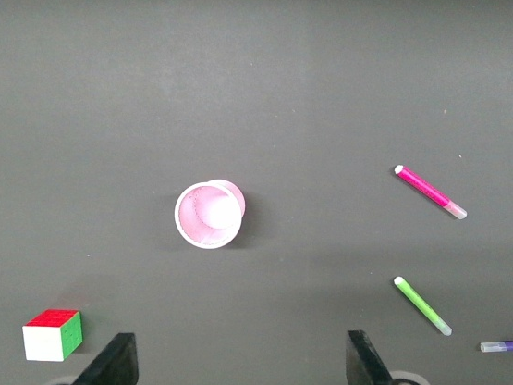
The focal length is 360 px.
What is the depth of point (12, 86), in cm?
54.9
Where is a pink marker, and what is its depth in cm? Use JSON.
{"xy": [411, 178], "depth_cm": 54.4}
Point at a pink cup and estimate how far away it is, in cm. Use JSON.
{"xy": [210, 206], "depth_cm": 56.8}
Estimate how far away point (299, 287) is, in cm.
59.4
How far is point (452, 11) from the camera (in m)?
0.50
